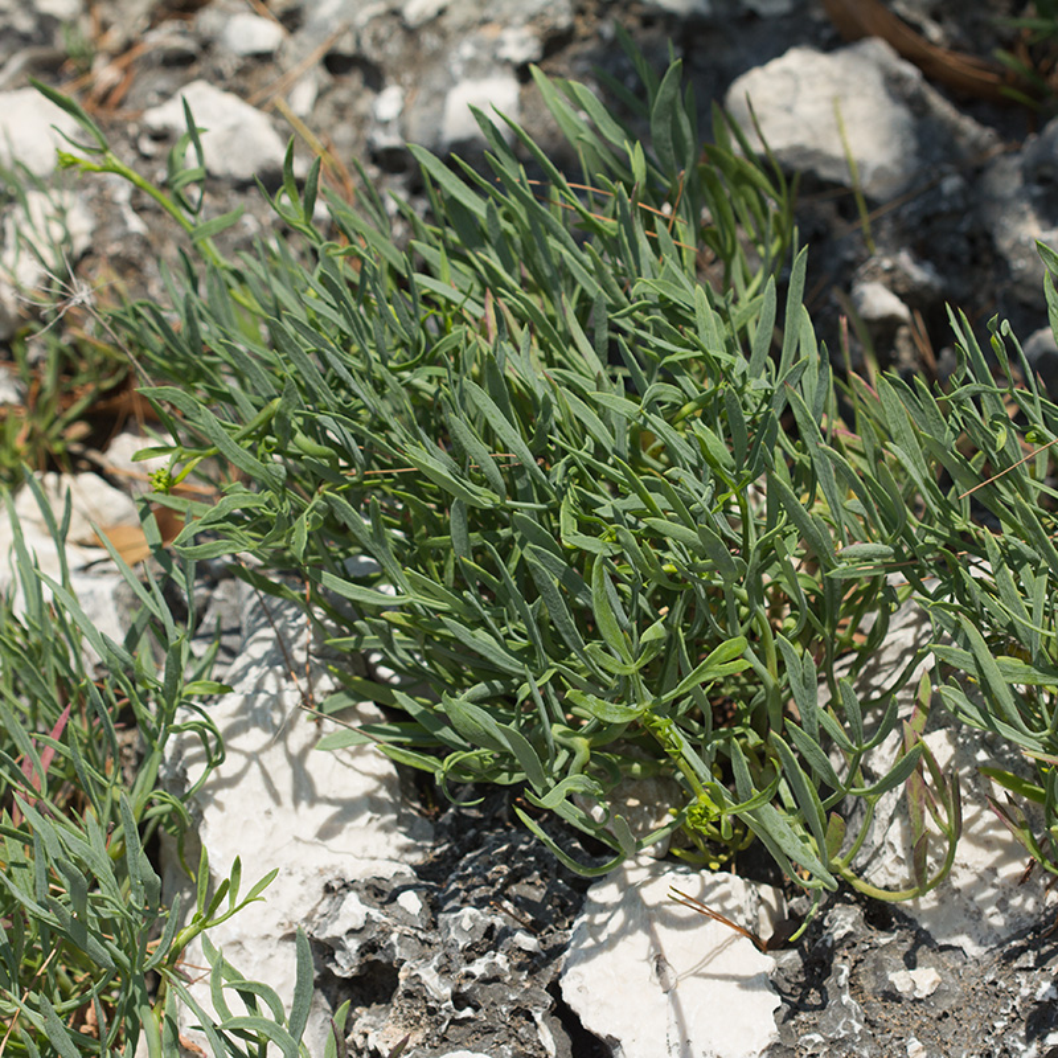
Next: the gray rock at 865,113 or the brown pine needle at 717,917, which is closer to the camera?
That's the brown pine needle.

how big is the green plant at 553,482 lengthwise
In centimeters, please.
45.2 cm, roughly.

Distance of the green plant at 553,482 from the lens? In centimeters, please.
56.1 cm.

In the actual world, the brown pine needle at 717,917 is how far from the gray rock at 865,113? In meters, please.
Just about 0.429 m.

